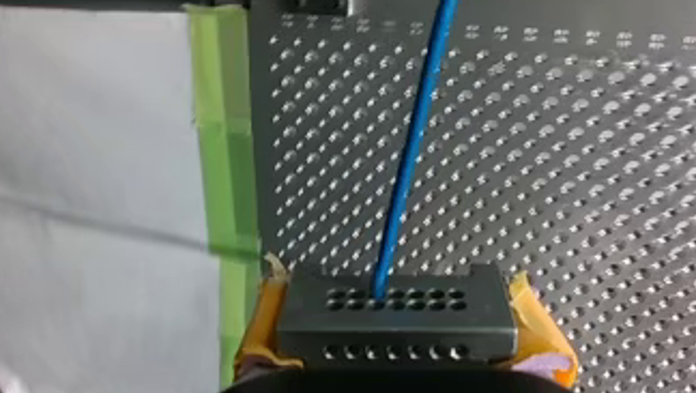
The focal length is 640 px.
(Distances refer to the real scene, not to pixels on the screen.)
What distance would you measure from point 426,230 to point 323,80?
14.2 centimetres

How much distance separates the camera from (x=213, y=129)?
1.796 ft

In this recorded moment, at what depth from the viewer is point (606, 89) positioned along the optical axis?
43.1cm

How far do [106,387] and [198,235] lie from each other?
0.840ft

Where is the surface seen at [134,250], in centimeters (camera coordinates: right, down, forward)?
(-20.3, 5.1, 62.8)

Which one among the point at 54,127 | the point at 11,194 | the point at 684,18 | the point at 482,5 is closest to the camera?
the point at 684,18

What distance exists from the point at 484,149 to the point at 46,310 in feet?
1.66

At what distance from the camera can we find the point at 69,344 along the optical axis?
2.355 feet

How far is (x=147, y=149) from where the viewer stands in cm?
58.0

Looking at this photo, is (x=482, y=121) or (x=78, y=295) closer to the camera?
(x=482, y=121)

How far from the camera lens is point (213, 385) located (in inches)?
25.80

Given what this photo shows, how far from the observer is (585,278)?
1.576ft

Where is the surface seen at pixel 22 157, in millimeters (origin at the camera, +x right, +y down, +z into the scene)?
(-309, -36, 637)

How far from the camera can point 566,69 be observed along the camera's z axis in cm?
43.5

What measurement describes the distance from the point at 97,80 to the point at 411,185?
28.8 centimetres

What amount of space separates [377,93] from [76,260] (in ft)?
1.21

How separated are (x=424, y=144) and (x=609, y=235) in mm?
151

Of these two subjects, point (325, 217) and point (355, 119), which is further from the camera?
point (325, 217)

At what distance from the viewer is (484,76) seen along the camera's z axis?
1.494 ft

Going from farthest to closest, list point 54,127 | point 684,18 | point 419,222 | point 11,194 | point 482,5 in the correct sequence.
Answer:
point 11,194 > point 54,127 > point 419,222 > point 482,5 > point 684,18

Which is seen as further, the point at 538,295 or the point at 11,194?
the point at 11,194

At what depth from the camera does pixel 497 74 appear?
0.45m

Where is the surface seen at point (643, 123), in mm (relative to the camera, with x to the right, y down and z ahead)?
(200, -49, 430)
